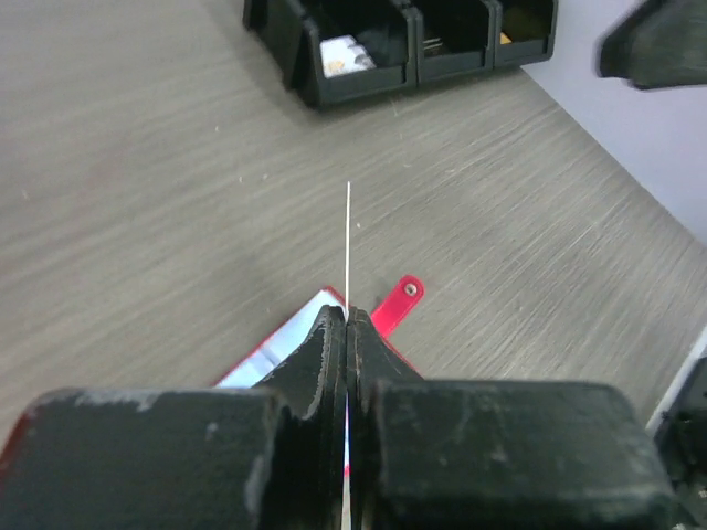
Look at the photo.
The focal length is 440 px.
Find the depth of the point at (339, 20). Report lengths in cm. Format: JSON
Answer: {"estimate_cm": 49.3}
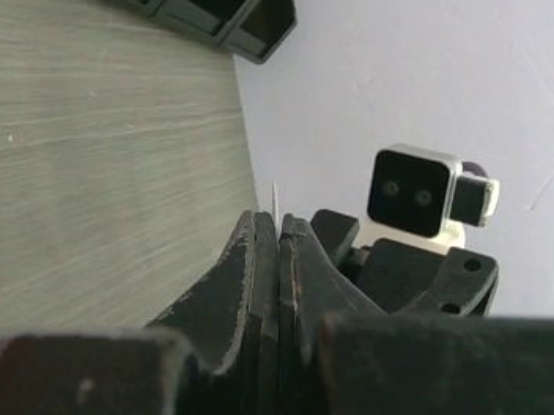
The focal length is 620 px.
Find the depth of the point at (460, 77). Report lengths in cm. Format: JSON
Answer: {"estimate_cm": 68.0}
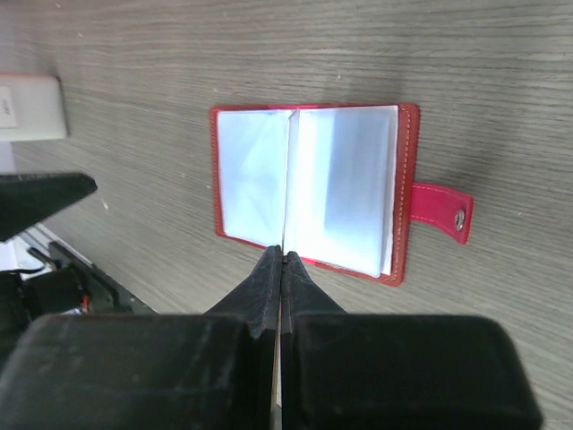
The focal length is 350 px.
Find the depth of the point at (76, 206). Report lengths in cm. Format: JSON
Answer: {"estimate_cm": 47.2}
